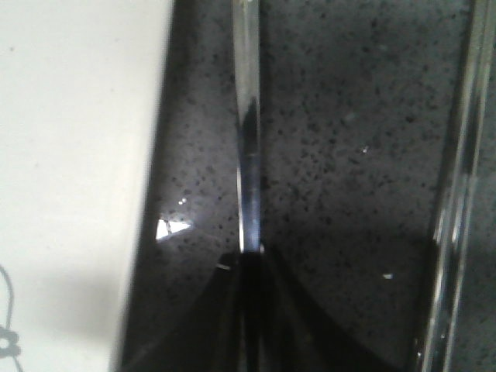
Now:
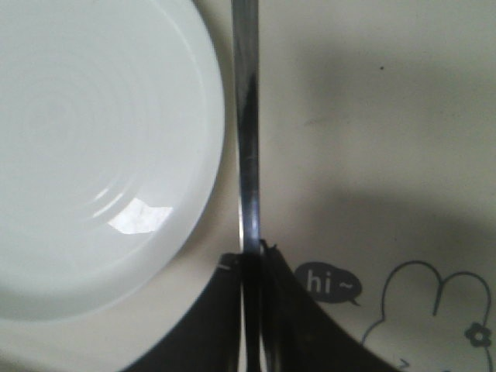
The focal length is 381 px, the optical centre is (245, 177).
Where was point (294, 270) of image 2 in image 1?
on the gripper
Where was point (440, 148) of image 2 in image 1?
out of view
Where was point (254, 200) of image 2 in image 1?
moved
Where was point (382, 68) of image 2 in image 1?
out of view
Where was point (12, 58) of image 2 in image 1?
out of view
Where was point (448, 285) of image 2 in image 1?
out of view
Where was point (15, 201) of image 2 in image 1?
out of view
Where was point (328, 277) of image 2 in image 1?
out of view
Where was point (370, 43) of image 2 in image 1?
out of view
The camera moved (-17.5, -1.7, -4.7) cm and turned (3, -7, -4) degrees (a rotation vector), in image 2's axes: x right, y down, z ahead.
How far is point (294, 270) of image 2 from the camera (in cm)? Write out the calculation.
Match in image 1: it moves with the camera, so can't triangulate
Estimated depth ≈ 18.4 cm
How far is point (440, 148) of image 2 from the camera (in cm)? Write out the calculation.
Match in image 1: out of view, so can't triangulate
Estimated depth ≈ 17.9 cm
